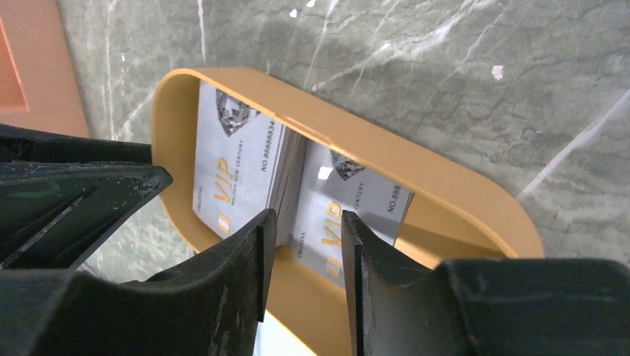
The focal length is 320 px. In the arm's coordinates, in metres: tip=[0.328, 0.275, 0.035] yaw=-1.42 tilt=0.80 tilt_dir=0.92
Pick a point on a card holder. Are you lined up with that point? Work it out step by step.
Card holder: pixel (445, 233)
Where the gripper would land if it went straight down: (328, 205)
Offset right in the picture: about 0.056 m
Offset up in the picture: about 0.000 m
Picture right, in the arm's axes = (cos(yaw), sin(yaw)) = (cos(-1.42), sin(-1.42)) = (0.150, -0.989)
Picture up, in the arm's axes = (-sin(yaw), cos(yaw)) = (0.989, 0.150)
Move = offset right * picture right + offset up * picture up = 0.056 * (0.150, -0.989) + 0.000 * (0.989, 0.150) = (0.008, -0.055) m
Target = tip + move = (0.328, 0.275) + (0.008, -0.055) = (0.336, 0.220) m
Distance to move = sqrt(0.008^2 + (-0.055)^2) = 0.056 m
Lined up (within 0.02 m)? 0.056 >= 0.02, so no
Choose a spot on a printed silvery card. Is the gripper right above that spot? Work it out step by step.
Printed silvery card: pixel (239, 133)
Where the gripper would land if it went straight down: (328, 205)
Offset right in the picture: about -0.034 m
Offset up in the picture: about 0.037 m
Picture right, in the arm's axes = (cos(yaw), sin(yaw)) = (cos(-1.42), sin(-1.42)) = (0.150, -0.989)
Picture up, in the arm's axes = (-sin(yaw), cos(yaw)) = (0.989, 0.150)
Move = offset right * picture right + offset up * picture up = -0.034 * (0.150, -0.989) + 0.037 * (0.989, 0.150) = (0.031, 0.039) m
Target = tip + move = (0.328, 0.275) + (0.031, 0.039) = (0.359, 0.314) m
Distance to move = sqrt(0.031^2 + 0.039^2) = 0.050 m
Lined up (within 0.02 m)? 0.050 >= 0.02, so no
